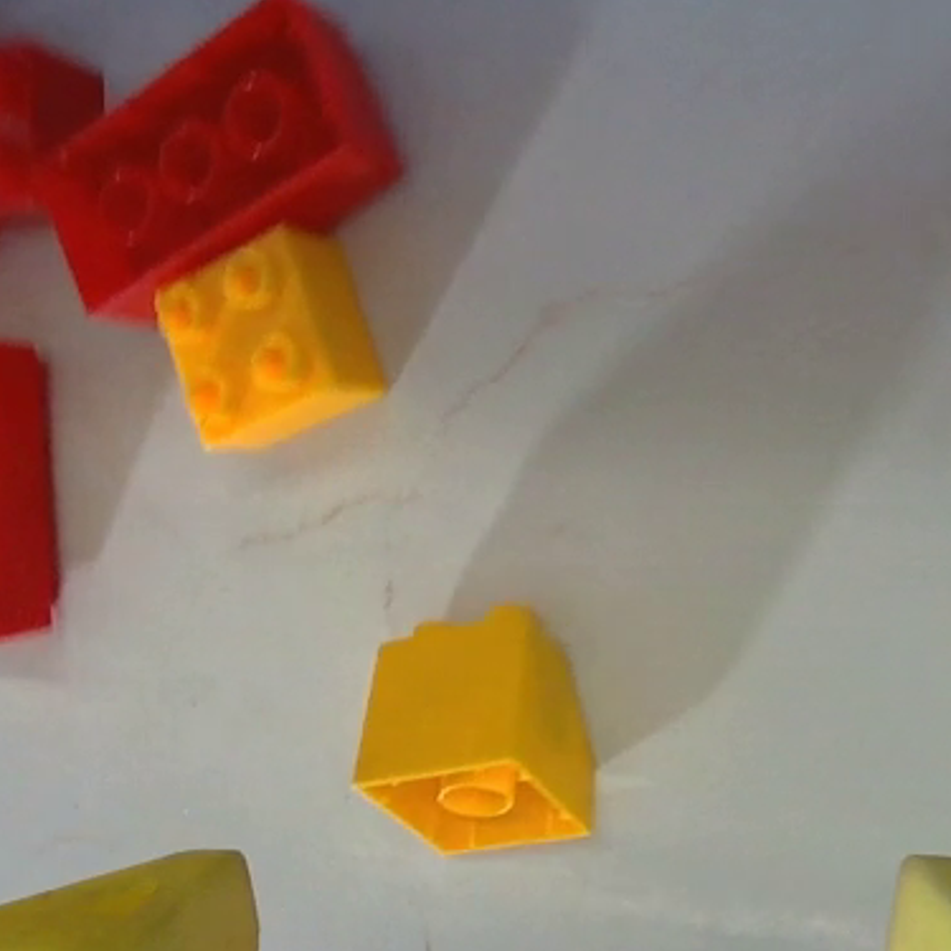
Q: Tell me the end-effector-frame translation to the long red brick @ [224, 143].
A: 6.2 centimetres to the left; 5.7 centimetres up; 12.0 centimetres forward
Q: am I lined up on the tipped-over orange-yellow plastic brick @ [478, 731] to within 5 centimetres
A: yes
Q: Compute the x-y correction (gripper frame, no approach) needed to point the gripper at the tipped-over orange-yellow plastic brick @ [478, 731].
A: 1.5 centimetres to the left; 2.8 centimetres down
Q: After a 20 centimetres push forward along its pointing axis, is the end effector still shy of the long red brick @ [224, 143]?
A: no
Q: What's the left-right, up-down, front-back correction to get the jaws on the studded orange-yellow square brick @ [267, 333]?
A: 5.5 centimetres to the left; 2.6 centimetres up; 10.7 centimetres forward
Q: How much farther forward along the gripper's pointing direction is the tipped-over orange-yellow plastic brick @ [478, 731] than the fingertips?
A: 6.3 centimetres
